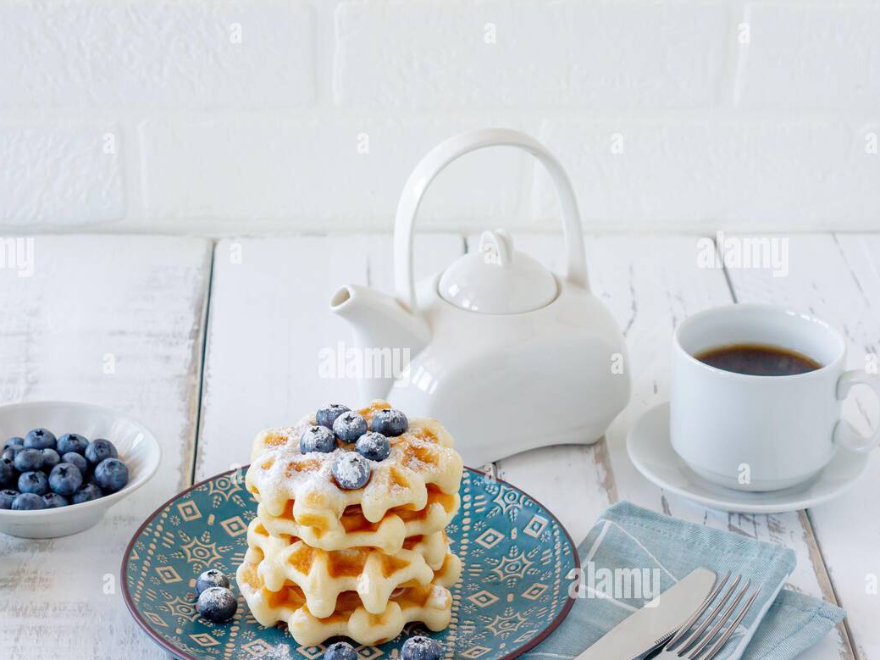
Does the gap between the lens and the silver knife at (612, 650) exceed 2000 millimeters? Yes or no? no
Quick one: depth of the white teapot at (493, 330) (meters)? about 1.092 meters
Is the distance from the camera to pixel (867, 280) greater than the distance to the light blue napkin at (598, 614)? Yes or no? yes
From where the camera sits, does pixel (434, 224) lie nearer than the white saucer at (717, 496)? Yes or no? no
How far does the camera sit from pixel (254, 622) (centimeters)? about 97.5 centimeters
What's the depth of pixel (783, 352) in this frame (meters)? about 1.085 meters
